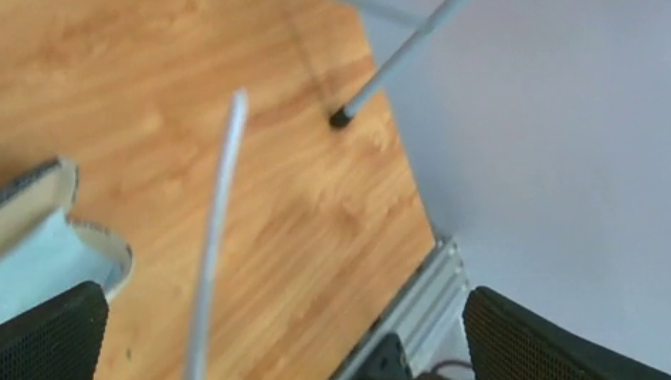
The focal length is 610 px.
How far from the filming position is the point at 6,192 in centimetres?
31.5

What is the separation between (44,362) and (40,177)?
0.26 metres

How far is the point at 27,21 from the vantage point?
394 mm

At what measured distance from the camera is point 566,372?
9.6 centimetres

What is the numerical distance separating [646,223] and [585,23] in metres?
0.24

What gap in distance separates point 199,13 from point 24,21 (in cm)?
16.4

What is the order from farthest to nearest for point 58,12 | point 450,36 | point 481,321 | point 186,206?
1. point 450,36
2. point 186,206
3. point 58,12
4. point 481,321

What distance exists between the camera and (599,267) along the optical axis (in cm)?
78.6

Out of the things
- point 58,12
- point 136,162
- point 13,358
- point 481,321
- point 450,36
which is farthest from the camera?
point 450,36

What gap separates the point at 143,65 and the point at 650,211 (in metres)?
0.58

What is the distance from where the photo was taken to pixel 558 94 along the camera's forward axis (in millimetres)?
720

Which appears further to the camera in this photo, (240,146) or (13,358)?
(240,146)

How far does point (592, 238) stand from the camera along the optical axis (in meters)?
0.77

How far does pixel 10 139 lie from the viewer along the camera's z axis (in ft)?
1.23

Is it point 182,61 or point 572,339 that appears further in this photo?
point 182,61

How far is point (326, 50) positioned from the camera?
677 millimetres

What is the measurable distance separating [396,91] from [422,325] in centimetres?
29.9

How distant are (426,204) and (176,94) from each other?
1.512 ft

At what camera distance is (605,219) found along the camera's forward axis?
0.76m

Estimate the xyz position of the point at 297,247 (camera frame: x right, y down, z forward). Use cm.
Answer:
(-3.8, 5.6, 59.1)

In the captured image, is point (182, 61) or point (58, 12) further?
point (182, 61)

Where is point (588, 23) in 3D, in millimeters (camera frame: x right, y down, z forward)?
(263, -175, 673)

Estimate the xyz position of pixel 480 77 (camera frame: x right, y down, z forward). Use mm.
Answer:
(169, -133, 751)
